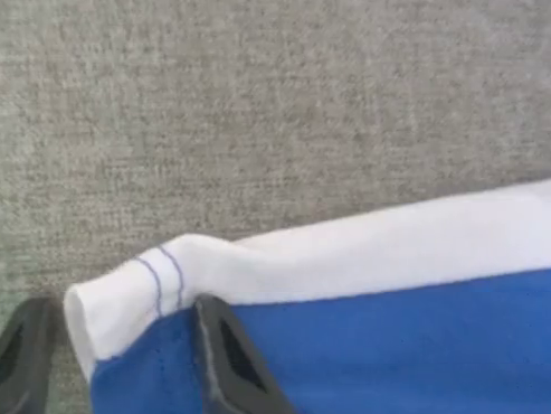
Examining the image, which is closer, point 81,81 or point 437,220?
point 81,81

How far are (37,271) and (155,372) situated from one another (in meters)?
0.028

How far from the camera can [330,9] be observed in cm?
11.2

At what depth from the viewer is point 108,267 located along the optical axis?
0.092m

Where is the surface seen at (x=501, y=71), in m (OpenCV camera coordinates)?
(0.044, -0.027, 0.124)

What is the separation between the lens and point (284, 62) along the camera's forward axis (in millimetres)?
107

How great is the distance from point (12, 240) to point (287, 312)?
5.2 cm

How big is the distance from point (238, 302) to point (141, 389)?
0.94 inches

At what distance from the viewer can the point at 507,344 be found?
122 mm

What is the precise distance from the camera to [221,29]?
10.4 centimetres

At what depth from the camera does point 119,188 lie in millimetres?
93

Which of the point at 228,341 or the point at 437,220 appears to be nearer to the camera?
the point at 228,341

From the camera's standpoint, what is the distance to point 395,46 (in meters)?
0.116

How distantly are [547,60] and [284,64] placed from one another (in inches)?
2.27

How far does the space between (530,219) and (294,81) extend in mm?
56

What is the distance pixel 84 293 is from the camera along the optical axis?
0.087 meters

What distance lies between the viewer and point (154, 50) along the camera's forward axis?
9.8 cm

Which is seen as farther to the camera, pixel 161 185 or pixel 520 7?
pixel 520 7

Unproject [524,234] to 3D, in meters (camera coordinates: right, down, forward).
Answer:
(0.049, 0.006, 0.125)

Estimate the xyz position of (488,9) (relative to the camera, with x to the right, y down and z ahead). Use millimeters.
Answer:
(42, -40, 125)

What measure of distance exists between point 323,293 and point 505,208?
41 millimetres
